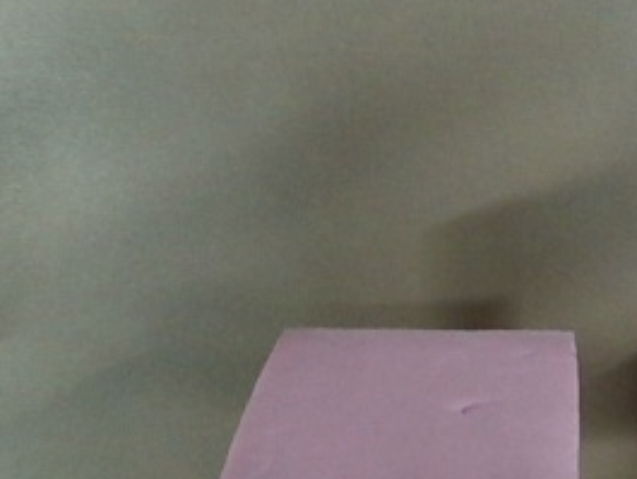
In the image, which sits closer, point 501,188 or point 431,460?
point 431,460

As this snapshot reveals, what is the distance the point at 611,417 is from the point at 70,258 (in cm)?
14.3

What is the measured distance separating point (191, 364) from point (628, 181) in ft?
0.396

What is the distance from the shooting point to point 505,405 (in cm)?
16.3

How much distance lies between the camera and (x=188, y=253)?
23.8cm

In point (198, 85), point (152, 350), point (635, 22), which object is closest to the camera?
point (635, 22)

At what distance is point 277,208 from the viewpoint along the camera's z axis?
0.753 feet

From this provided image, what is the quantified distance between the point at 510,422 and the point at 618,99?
0.281 ft

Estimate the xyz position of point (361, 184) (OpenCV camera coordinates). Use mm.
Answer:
(11, -13, 223)

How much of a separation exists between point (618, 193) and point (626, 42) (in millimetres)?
36

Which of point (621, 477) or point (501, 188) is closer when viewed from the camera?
point (501, 188)

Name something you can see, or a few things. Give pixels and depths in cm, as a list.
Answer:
- pink foam cube (395,407): 16.6 cm

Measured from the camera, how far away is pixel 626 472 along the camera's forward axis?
0.776 ft

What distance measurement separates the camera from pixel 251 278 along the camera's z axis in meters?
0.237

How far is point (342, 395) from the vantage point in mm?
171

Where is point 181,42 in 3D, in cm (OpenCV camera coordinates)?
(-3.1, -4.5, 21.9)

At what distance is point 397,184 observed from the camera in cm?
22.1

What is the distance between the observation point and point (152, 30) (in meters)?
0.220
